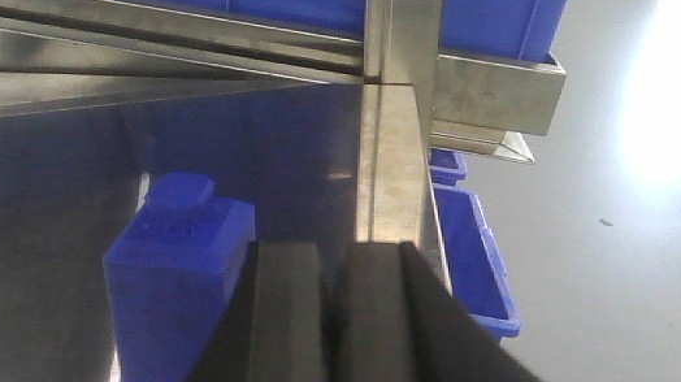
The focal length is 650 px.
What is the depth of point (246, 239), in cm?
24.6
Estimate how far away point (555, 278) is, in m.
1.538
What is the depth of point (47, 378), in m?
0.266
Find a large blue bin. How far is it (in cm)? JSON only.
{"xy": [174, 263], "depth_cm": 22.4}
